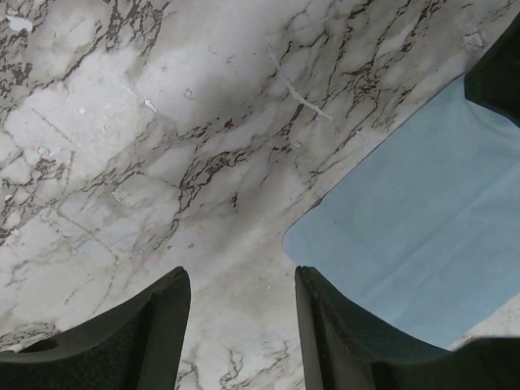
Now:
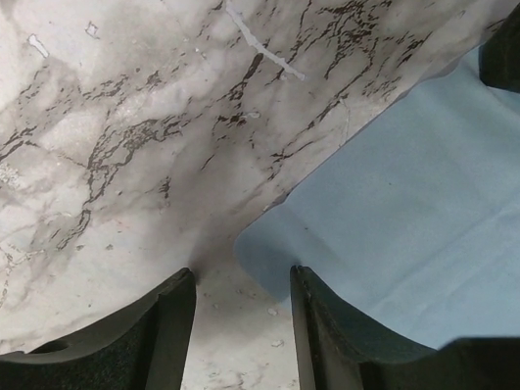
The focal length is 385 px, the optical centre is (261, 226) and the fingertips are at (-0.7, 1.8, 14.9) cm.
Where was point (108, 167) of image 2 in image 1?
[193, 186]
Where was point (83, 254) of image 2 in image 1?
[171, 252]
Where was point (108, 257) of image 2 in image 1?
[189, 253]
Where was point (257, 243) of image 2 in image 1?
[300, 237]
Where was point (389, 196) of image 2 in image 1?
[393, 196]
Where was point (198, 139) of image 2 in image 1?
[258, 164]
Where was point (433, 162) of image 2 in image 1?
[424, 169]
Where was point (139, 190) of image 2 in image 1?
[215, 202]
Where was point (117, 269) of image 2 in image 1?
[195, 263]
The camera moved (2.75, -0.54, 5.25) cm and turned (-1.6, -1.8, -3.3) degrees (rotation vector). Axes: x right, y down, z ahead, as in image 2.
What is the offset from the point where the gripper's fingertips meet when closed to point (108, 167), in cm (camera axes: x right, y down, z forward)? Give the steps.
In image 1: (193, 186)
Lens distortion: small
Without the rotation = (193, 186) rotated by (1.6, 1.8, 3.3) degrees = (208, 172)
Shift in x = 208 - 108 = 100 px
Pixels from centre = 208 - 261 = -53 px
Depth = (focal length * move right - pixels from centre * move ahead) / shift = (385 * 2.75 - (-53) * 5.25) / 100 = (1058.75 - (-278.25)) / 100 = 1337 / 100 = 13.4 cm
Right of the camera = (x - centre x) * depth / focal length = (108 - 261) * 13.4 / 385 = -5.3 cm
Down from the camera = (y - centre y) * depth / focal length = (167 - 226) * 13.4 / 385 = -2.1 cm
From the fingertips = (right, down, depth) - fingertips = (-5.3, -2.1, 13.4) - (-0.7, 1.8, 14.9) = (-4.6, -3.9, -1.5) cm
Between the fingers? no
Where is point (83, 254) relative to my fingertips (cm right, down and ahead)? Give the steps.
In image 1: (171, 252)
Lens distortion: small
Without the rotation = (171, 252) rotated by (1.6, 1.8, 3.3) degrees = (183, 236)
Shift in x = 183 - 83 = 100 px
Pixels from centre = 183 - 261 = -78 px
Depth = (focal length * move right - pixels from centre * move ahead) / shift = (385 * 2.75 - (-78) * 5.25) / 100 = (1058.75 - (-409.5)) / 100 = 1468.25 / 100 = 14.7 cm
Right of the camera = (x - centre x) * depth / focal length = (83 - 261) * 14.7 / 385 = -6.8 cm
Down from the camera = (y - centre y) * depth / focal length = (254 - 226) * 14.7 / 385 = 1.1 cm
From the fingertips = (right, down, depth) - fingertips = (-6.8, 1.1, 14.7) - (-0.7, 1.8, 14.9) = (-6.1, -0.7, -0.2) cm
Between the fingers? no
